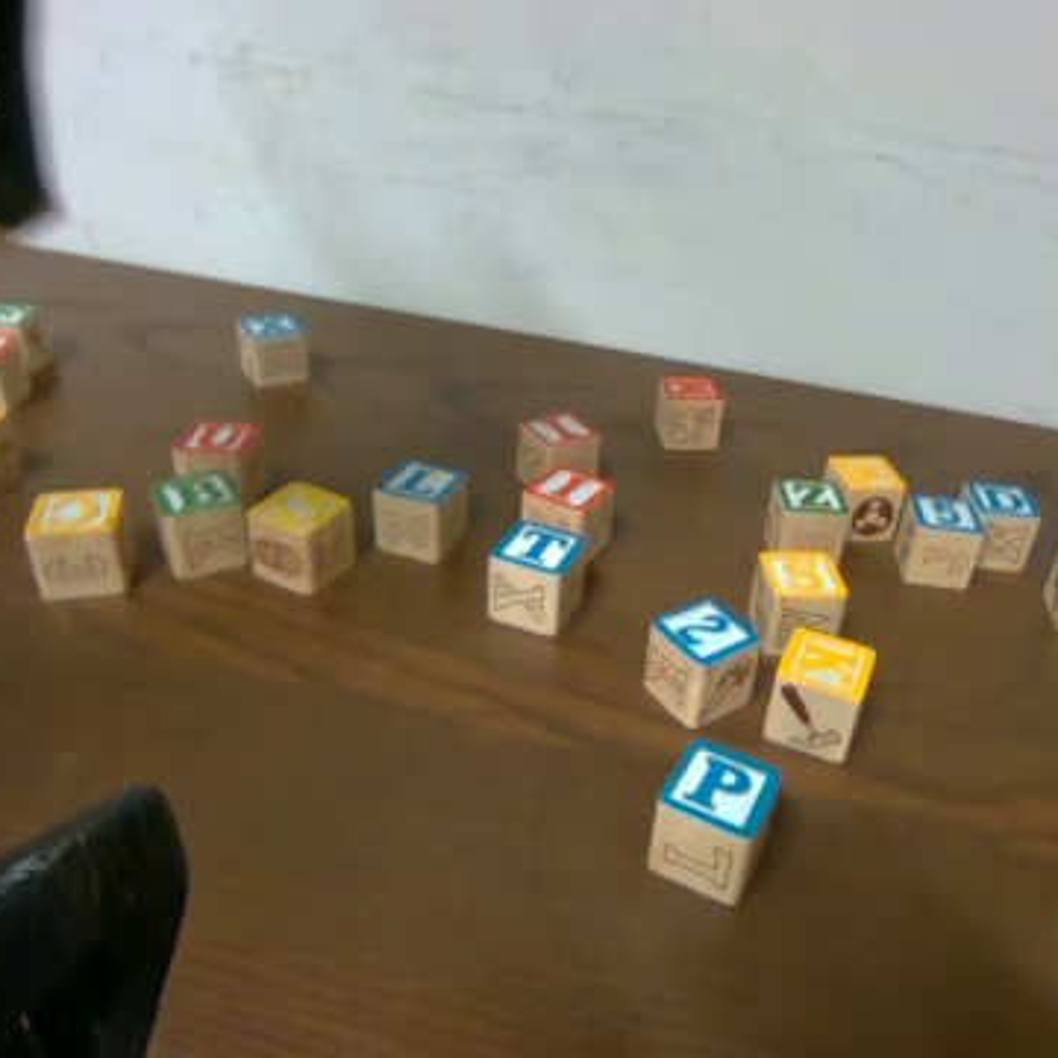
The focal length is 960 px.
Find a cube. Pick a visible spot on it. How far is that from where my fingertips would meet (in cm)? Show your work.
Where the fingertips would meet: at (653, 875), depth ≈ 9.5 cm
Cube: at (718, 792), depth ≈ 27.5 cm
Forward = object depth - fingertip depth = 27.5 - 9.5 = 18.0 cm
Right of the fingertips ≈ 1.8 cm
Down from the fingertips ≈ 4.2 cm
Distance = √(forward² + right² + down²) = √(18.0² + 1.8² + 4.2²) = 18.6 cm
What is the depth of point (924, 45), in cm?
50.9
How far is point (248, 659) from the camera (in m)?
0.349
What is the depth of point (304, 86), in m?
0.584
